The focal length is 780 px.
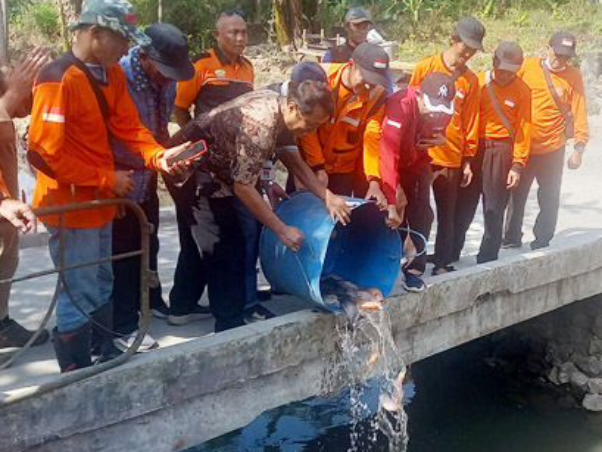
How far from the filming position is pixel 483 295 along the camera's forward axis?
5.56m

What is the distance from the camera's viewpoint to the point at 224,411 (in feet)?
13.8

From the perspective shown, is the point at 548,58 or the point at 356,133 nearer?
the point at 356,133

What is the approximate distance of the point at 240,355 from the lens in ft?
13.6

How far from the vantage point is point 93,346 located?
4103mm

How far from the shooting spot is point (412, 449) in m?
6.45

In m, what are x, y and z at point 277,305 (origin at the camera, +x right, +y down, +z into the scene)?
(-0.14, 0.50, 4.91)

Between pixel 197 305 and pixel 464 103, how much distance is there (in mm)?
2204

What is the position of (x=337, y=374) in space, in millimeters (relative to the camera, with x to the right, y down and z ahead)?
(223, 890, 4668)

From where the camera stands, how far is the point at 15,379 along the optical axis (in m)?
3.84

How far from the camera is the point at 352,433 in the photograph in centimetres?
656

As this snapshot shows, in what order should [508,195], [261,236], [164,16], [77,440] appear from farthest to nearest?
[164,16] > [508,195] > [261,236] > [77,440]

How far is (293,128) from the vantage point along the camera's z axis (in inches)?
151

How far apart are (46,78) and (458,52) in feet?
8.44

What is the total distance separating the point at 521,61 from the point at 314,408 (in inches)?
140

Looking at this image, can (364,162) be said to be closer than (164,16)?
Yes

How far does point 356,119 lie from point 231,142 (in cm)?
115

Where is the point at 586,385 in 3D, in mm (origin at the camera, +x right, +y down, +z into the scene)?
(2703, 1512, 7119)

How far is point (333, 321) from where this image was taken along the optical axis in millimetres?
4523

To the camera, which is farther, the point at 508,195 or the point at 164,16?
the point at 164,16

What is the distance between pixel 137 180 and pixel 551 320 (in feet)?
16.2

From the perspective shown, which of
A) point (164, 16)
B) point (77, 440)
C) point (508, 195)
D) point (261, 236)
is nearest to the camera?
point (77, 440)

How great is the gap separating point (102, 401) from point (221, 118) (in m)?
1.44
